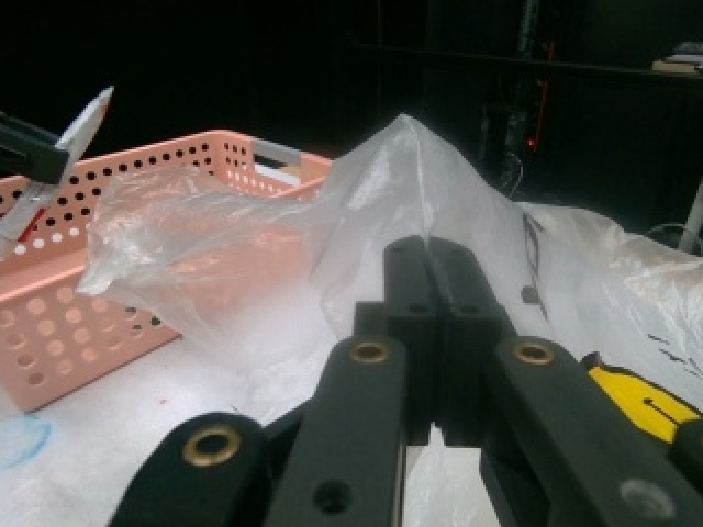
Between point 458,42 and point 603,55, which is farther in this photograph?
point 603,55

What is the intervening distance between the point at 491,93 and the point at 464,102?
0.904 ft

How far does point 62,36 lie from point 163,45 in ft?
0.760

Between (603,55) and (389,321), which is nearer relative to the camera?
(389,321)

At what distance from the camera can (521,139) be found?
1.904 metres

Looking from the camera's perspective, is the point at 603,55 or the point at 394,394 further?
the point at 603,55

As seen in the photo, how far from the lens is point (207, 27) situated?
1.275 m

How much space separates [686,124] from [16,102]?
1.745 m

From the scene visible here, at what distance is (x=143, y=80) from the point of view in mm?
1189

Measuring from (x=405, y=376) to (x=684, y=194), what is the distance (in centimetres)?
175.1

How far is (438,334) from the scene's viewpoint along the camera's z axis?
0.080 m

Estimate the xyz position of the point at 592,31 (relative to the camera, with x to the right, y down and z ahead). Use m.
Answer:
(0.882, -0.851, 1.681)

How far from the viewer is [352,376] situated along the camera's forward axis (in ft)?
0.218

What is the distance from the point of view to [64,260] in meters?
0.459

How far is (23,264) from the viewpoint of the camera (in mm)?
442

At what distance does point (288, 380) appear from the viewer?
0.976ft

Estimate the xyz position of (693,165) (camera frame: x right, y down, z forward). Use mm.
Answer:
(1061, -304, 1401)

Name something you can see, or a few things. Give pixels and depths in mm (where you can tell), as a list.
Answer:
- pink basket (53,286): 277 mm
- clear plastic bag (405,207)
